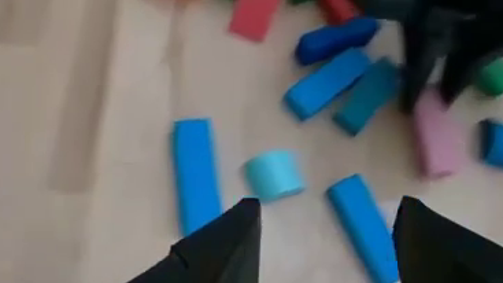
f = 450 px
If the photo were mistakenly rotated 180 degrees and then flipped left-to-right, which side of centre would the blue block at [352, 202] be on, right or left?
=> right
Is this statement false or true: the pink block at [439, 136] is not to the right of the blue block at [352, 202]?
=> false
